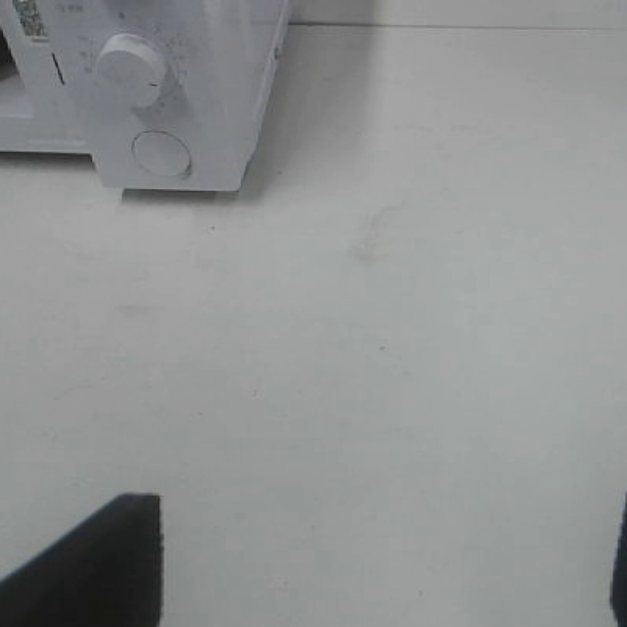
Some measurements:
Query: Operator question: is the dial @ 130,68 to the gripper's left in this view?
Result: yes
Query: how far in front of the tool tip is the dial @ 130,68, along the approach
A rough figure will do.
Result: 36 cm
